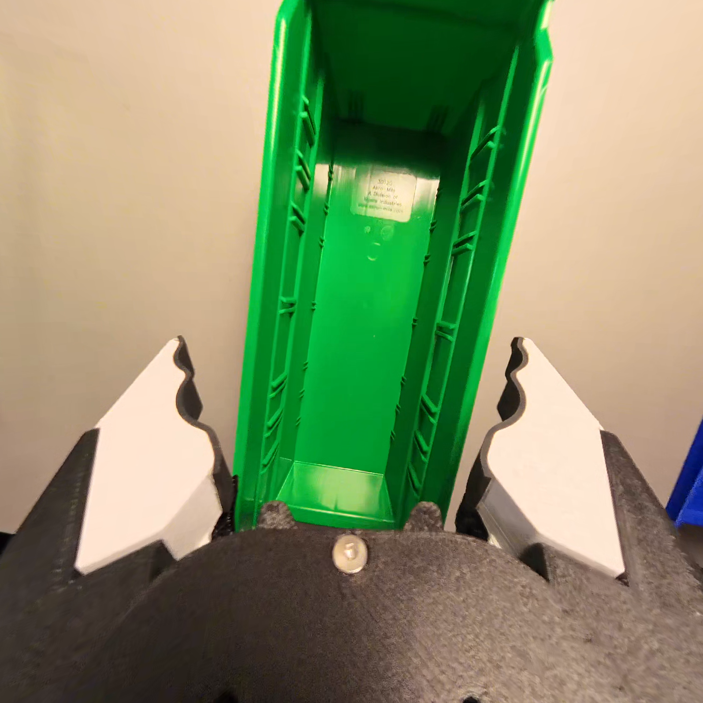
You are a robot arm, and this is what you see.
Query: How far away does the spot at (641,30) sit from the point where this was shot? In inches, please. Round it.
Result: 8in
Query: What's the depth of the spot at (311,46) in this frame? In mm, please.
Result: 124mm
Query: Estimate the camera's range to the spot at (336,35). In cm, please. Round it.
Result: 13cm
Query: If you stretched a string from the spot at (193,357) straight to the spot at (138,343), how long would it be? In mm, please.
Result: 45mm
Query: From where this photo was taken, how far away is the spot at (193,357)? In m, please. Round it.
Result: 0.24m
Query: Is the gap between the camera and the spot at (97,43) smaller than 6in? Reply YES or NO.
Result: NO
